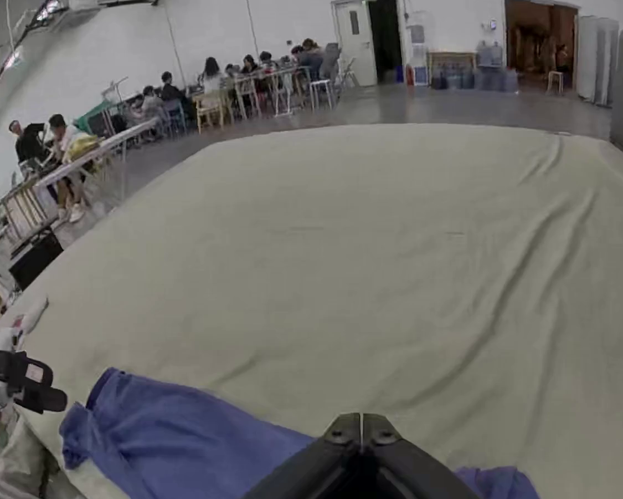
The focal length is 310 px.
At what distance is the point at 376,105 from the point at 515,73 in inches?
111.78

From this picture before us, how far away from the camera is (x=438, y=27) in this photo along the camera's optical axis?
5.02 meters

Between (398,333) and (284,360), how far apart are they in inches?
5.95

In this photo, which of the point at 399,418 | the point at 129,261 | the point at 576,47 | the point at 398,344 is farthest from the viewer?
the point at 576,47

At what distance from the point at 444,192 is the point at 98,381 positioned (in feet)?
2.53

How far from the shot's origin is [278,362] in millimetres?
387

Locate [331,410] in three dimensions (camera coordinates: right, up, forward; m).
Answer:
(0.019, -0.175, 0.314)

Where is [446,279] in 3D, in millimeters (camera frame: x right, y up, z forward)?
(202, -43, 440)

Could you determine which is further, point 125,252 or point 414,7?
point 414,7

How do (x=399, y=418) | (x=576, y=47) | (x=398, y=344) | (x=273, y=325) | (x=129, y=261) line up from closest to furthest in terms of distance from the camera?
(x=399, y=418), (x=398, y=344), (x=273, y=325), (x=129, y=261), (x=576, y=47)

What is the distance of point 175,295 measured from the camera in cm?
56.3

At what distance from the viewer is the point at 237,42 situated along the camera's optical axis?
6.57 metres

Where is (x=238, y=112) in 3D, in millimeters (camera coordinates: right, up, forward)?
(-1429, 2592, 5618)

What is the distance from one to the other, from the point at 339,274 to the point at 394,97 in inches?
215.69

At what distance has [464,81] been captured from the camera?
503.3 cm

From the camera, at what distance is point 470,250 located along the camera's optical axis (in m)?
0.48

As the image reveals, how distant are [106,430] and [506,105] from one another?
17.469ft

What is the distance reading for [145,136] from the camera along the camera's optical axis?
643.3 centimetres

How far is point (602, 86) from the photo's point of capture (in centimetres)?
354.2

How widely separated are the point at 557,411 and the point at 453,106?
474.5cm

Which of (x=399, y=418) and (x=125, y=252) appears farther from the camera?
(x=125, y=252)

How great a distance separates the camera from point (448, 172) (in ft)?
2.48

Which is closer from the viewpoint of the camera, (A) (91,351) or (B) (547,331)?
(B) (547,331)
